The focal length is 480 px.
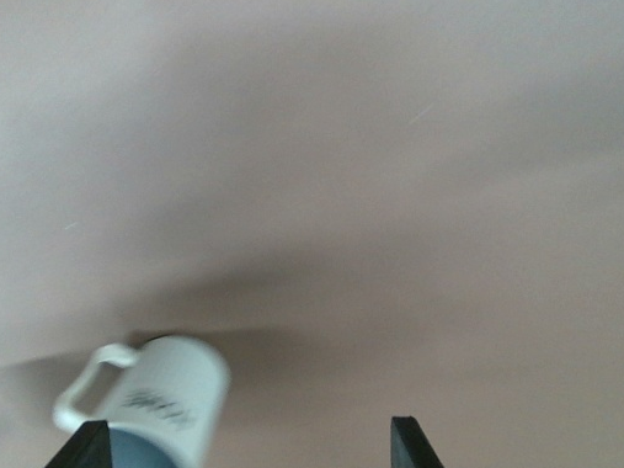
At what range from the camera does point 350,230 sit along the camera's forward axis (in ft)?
1.052

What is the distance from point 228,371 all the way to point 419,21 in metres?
0.292

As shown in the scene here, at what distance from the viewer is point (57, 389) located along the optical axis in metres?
0.427

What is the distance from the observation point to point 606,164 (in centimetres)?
28.2

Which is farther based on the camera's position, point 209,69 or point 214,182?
point 214,182

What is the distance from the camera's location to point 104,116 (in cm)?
30.6

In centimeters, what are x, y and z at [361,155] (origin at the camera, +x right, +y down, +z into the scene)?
(3.0, -4.8, 29.7)

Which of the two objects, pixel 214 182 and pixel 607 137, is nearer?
pixel 607 137

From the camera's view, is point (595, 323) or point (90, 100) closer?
point (90, 100)

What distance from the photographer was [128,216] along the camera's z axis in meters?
0.337

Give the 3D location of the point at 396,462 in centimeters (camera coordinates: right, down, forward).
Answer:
(2.5, 6.9, 14.1)

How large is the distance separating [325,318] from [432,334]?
0.078 metres

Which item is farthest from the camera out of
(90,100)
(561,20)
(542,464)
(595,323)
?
(542,464)

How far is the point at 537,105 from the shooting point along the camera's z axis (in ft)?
0.893

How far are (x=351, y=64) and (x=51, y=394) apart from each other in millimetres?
400

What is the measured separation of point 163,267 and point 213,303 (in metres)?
0.047

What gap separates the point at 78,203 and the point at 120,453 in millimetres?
181

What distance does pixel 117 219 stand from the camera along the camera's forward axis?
0.340 m

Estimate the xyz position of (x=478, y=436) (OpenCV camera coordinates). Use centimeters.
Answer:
(13.5, 16.5, 38.8)

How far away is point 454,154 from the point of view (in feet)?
0.950

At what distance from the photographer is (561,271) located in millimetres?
314

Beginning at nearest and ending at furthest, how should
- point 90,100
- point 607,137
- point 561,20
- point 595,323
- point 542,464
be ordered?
point 561,20
point 607,137
point 90,100
point 595,323
point 542,464

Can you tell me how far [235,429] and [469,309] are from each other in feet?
0.769
